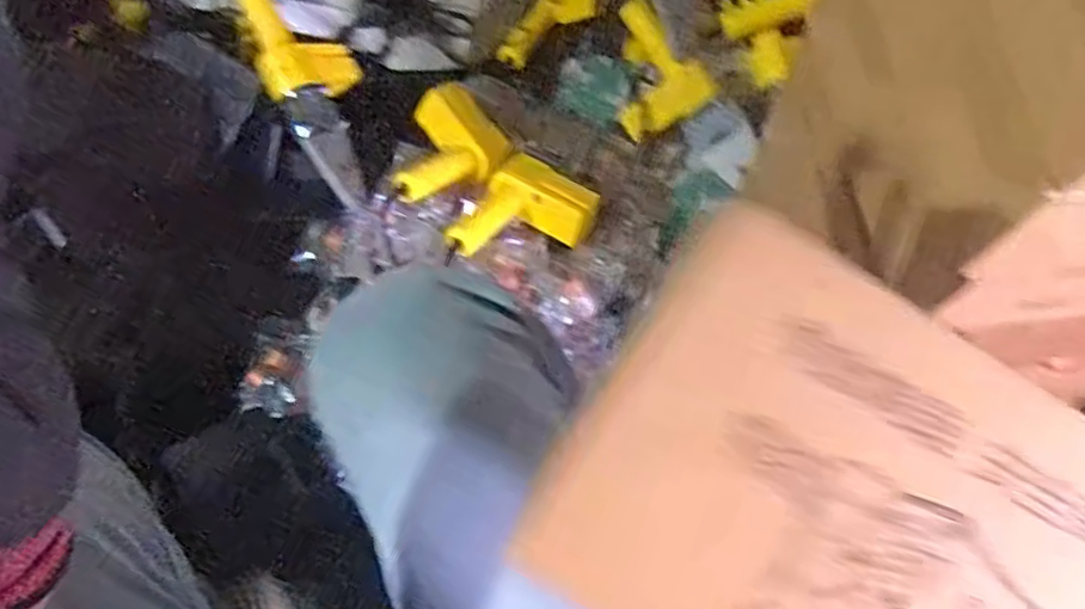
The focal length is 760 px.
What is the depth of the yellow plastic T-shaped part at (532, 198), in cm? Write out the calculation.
Endpoints: (446, 230), (590, 230)
True span ≈ 15.9 cm
Apparent span = 590 - 446 = 144 px
Depth = focal length × true span / apparent span = 760 × 15.9 / 144 = 83.9 cm
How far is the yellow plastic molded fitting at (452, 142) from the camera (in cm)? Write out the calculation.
Endpoints: (402, 200), (496, 123)
True span ≈ 13.8 cm
Apparent span = √((496 - 402)² + (200 - 123)²) = 122 px
Depth = focal length × true span / apparent span = 760 × 13.8 / 122 = 86.0 cm
